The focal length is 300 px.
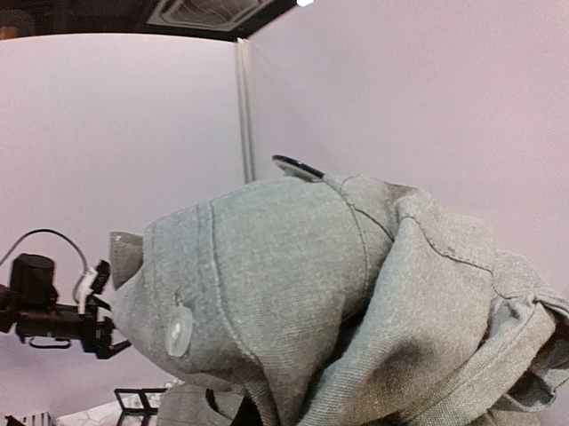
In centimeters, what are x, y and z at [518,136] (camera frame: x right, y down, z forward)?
(33.2, -10.7, 33.5)

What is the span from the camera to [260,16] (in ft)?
8.67

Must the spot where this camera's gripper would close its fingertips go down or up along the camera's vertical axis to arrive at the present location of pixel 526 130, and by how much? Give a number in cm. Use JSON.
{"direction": "up", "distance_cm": 16.8}

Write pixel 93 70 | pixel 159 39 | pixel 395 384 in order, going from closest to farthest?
pixel 395 384, pixel 93 70, pixel 159 39

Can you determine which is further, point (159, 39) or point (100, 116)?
point (159, 39)

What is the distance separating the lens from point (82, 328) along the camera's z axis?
365mm

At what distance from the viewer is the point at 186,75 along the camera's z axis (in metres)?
0.71

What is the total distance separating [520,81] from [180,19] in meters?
3.03

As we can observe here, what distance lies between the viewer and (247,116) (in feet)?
2.70

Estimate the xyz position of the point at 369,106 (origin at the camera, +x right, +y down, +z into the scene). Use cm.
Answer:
(15.6, -19.5, 52.9)

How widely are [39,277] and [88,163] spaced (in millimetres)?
343

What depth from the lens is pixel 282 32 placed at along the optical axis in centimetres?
66.7

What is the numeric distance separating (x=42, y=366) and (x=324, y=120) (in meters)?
0.90

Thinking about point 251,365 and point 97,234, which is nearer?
point 251,365

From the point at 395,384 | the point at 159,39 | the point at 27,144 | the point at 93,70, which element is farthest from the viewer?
the point at 159,39

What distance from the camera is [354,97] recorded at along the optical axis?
0.55 metres

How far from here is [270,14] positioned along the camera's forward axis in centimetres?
262.9

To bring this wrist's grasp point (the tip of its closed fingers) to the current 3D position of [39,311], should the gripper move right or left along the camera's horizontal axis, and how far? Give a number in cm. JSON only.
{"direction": "left", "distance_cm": 36.1}

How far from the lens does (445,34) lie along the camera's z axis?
1.252 ft

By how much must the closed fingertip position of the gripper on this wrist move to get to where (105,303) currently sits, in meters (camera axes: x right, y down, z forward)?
(-0.334, 0.118, 0.381)

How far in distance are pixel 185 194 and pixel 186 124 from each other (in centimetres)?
18.1

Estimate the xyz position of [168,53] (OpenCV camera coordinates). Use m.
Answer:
(-0.303, -0.408, 0.671)

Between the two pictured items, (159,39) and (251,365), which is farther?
(159,39)

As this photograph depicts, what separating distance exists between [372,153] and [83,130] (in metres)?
0.62

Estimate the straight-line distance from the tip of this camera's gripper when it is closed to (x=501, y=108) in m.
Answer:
0.45

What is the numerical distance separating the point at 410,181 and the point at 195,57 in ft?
2.06

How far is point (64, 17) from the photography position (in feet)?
5.94
